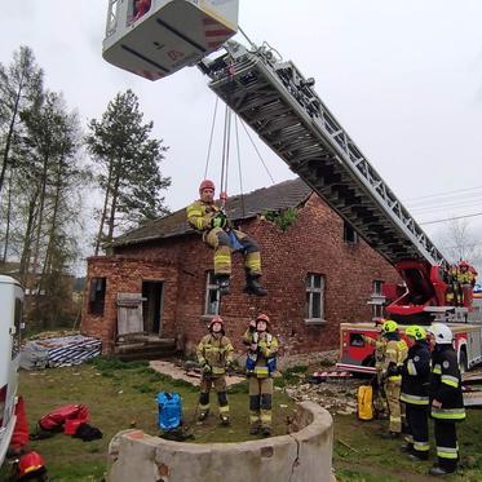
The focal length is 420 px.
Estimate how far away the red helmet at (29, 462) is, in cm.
461.3
